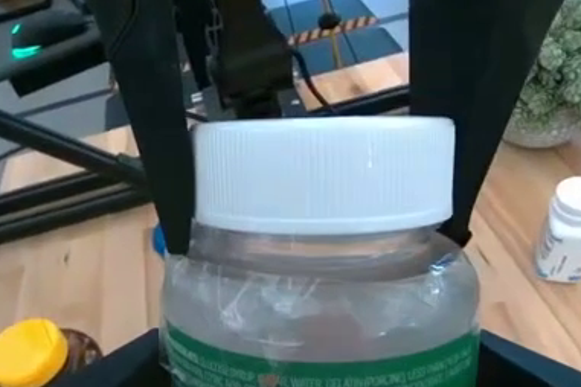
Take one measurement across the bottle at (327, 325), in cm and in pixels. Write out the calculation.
Physical span ~ 5.7 cm
Opposite edges: (163, 325), (478, 325)
Span in pixels = 478 - 163 = 315 px
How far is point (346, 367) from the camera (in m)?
0.076
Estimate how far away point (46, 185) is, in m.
0.616
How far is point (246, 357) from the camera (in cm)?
7.8
